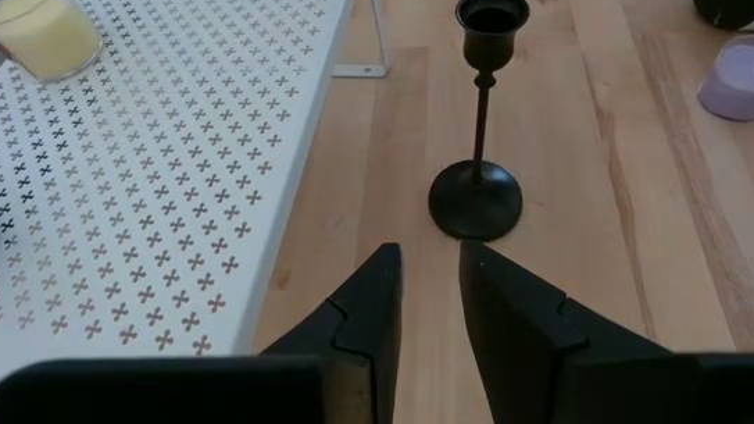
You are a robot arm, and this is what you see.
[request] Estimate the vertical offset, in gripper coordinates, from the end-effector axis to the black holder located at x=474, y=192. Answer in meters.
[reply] 0.067 down
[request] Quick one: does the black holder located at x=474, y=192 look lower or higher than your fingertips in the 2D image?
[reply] higher
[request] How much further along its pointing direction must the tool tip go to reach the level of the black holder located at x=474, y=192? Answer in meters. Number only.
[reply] 0.211
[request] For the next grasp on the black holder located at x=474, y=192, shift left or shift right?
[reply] right
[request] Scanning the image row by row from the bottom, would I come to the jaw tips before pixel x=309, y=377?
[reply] no
